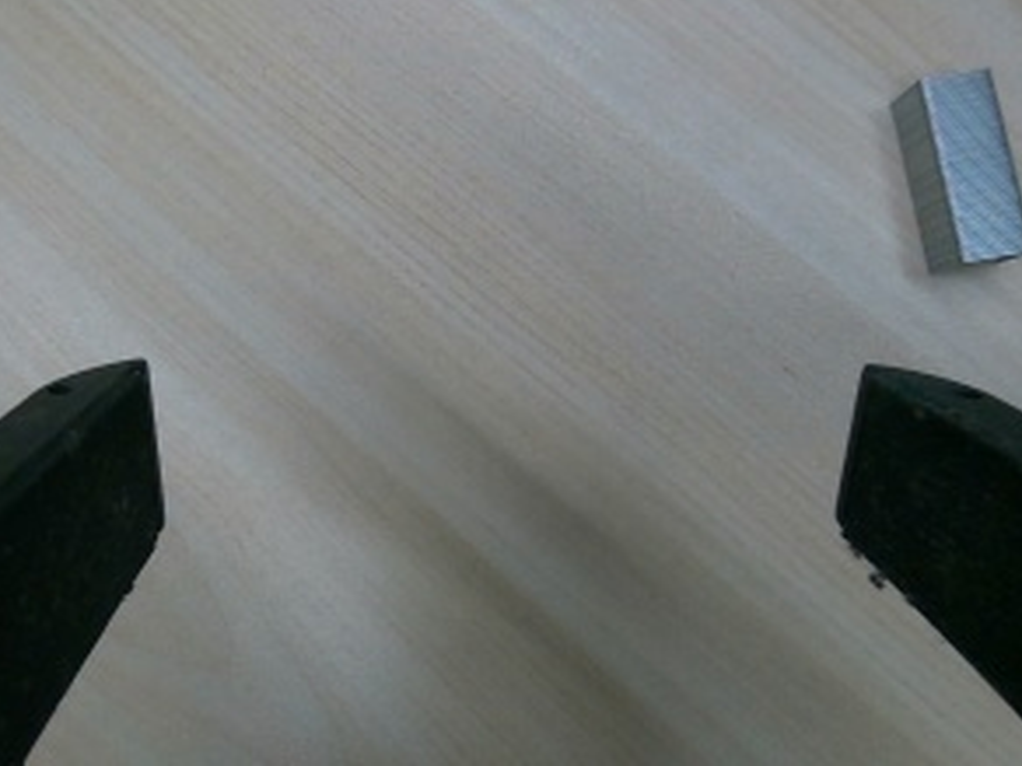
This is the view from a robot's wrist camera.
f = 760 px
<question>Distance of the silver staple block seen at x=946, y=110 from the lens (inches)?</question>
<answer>Looks like 5.2 inches.</answer>
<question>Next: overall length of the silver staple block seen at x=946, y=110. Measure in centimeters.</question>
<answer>I make the silver staple block seen at x=946, y=110 about 3.4 centimeters.</answer>
